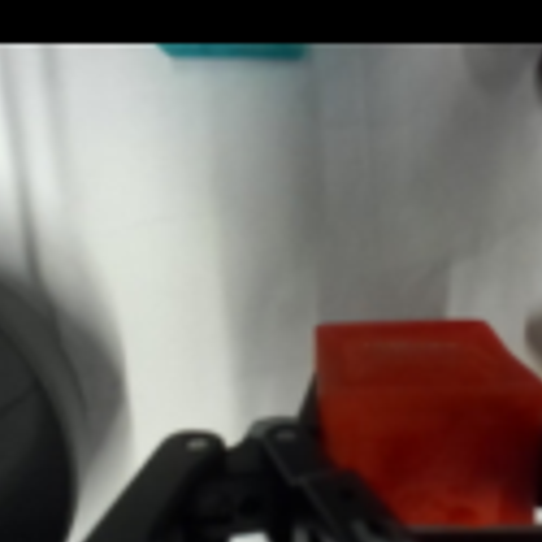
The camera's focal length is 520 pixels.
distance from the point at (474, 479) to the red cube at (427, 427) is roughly 1.9 centimeters
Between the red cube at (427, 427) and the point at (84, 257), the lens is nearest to the red cube at (427, 427).
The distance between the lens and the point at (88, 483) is 26.1 centimeters.
